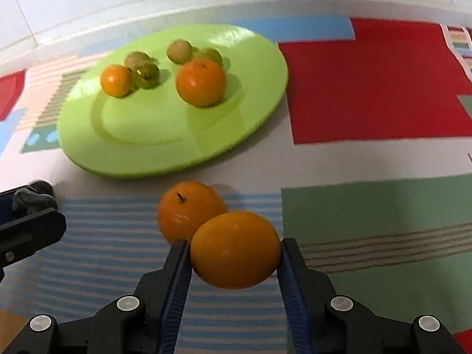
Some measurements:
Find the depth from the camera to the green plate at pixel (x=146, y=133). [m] 0.240
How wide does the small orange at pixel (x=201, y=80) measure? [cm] 4.1
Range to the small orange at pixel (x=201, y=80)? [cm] 22.7
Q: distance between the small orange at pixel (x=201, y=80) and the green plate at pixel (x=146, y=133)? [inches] 2.5
